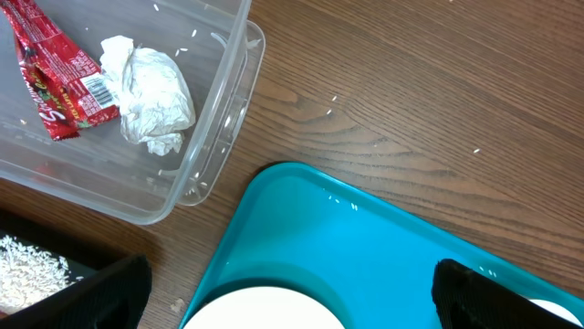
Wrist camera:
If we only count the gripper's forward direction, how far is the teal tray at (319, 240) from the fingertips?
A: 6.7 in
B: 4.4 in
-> A: 6.7 in
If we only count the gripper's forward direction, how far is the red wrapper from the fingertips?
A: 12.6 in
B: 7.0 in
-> B: 7.0 in
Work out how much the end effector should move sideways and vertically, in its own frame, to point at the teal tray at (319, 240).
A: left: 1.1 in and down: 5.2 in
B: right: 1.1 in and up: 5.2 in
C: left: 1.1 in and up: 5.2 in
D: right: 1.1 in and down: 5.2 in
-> D: right: 1.1 in and down: 5.2 in
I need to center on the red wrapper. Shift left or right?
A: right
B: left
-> B: left
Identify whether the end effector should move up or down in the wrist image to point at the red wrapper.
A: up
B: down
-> A: up
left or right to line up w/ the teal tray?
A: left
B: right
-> B: right
